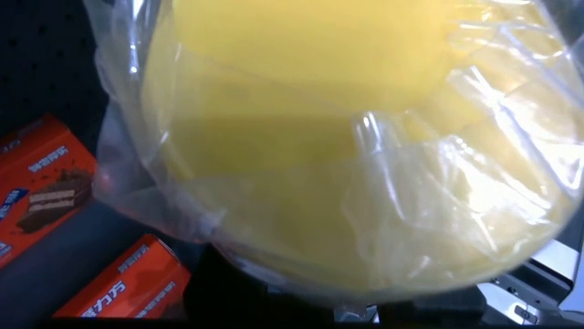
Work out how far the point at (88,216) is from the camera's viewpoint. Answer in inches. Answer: 12.5
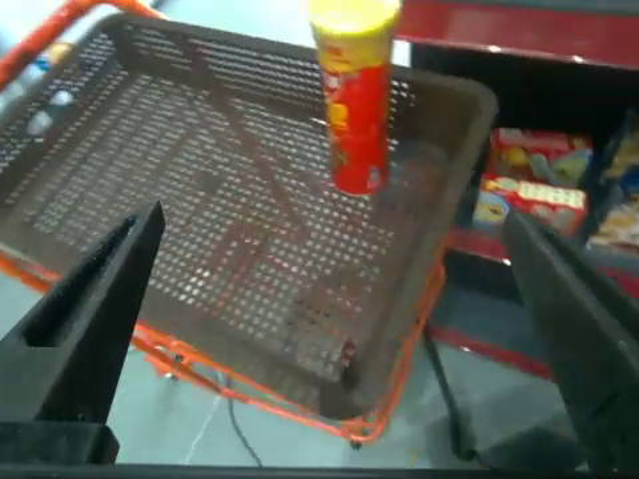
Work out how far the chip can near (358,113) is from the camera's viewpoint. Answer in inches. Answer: 14.2
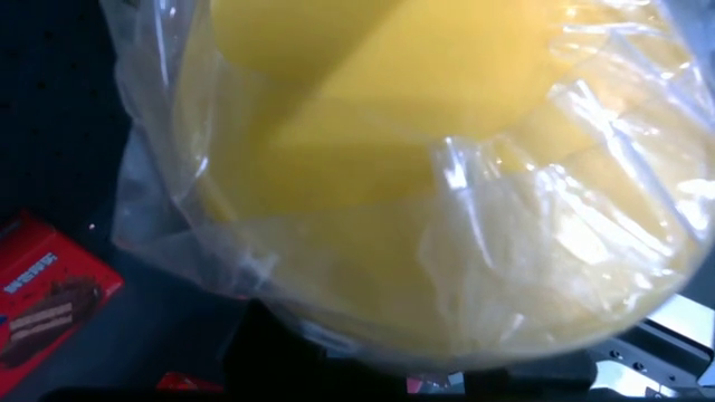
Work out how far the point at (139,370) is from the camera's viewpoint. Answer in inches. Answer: 11.6
